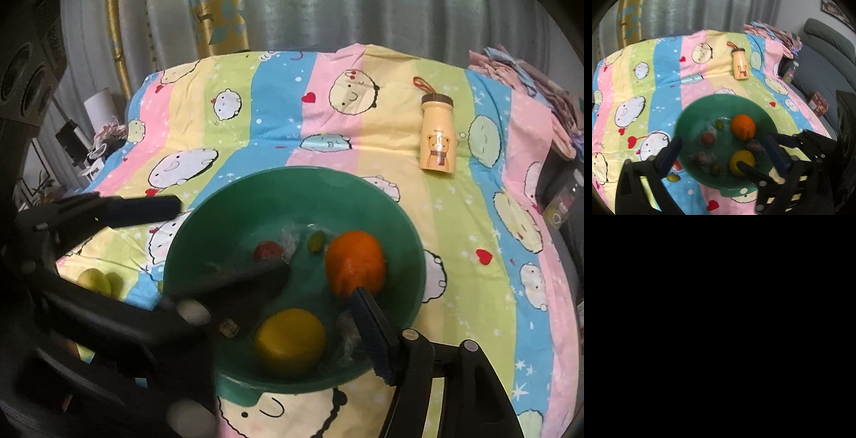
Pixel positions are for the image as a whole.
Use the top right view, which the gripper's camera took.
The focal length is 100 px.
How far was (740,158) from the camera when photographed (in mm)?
175

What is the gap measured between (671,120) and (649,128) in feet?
0.254

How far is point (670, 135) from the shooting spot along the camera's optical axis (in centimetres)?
23.2

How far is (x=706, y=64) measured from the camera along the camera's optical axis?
401mm

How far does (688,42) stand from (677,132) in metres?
0.377

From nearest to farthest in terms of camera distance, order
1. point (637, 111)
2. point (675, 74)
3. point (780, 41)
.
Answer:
point (637, 111), point (675, 74), point (780, 41)

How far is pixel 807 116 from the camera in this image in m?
0.366

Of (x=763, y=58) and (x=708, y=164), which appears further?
(x=763, y=58)

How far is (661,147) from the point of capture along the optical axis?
204mm

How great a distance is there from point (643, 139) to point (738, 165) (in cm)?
25.8

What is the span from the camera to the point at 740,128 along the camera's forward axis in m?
0.221

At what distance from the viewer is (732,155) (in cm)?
21.8

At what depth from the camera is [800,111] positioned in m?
0.378

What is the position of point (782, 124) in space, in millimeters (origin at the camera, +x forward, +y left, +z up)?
(298, -195, -57)

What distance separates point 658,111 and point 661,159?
0.879ft

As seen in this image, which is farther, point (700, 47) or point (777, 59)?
point (777, 59)

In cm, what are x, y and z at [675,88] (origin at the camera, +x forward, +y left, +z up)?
(36.2, 19.4, 7.7)
